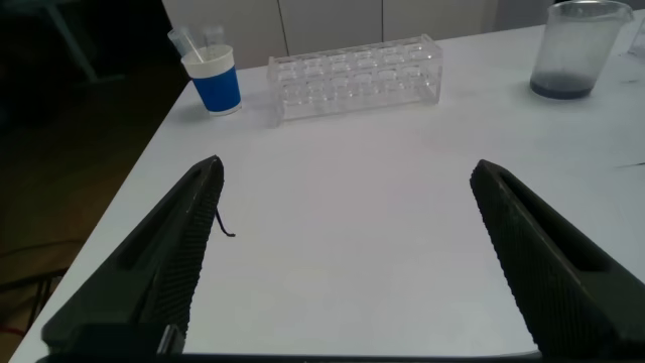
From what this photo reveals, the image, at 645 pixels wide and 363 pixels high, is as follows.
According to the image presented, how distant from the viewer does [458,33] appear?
1124 millimetres

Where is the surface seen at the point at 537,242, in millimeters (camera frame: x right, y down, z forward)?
(56, 16, 82)

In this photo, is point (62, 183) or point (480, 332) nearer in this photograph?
point (480, 332)

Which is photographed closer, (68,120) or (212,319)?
(212,319)

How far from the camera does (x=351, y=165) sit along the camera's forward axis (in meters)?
0.388

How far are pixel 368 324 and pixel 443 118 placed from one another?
11.77 inches

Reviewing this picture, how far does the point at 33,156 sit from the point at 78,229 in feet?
3.484

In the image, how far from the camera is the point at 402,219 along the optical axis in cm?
31.7

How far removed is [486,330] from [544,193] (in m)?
0.165

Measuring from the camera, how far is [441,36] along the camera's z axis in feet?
3.842

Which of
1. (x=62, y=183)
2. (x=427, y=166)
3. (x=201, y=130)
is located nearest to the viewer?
(x=427, y=166)

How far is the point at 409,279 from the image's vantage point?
0.268 meters

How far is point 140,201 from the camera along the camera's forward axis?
1.288 ft

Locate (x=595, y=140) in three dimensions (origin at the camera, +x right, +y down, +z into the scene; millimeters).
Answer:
(313, -44, 362)

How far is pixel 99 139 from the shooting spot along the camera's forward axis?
7.275 ft

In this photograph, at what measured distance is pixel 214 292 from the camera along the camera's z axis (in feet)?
0.934

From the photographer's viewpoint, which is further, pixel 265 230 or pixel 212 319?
pixel 265 230

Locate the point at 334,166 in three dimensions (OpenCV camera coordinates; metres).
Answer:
(0.021, -0.016, 0.390)

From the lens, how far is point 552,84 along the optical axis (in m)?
0.422

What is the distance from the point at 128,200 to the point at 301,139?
0.230 metres

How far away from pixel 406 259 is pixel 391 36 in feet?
4.065

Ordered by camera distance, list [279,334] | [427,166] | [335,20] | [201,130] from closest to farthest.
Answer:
[279,334]
[427,166]
[201,130]
[335,20]

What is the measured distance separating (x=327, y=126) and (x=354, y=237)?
19.9 centimetres
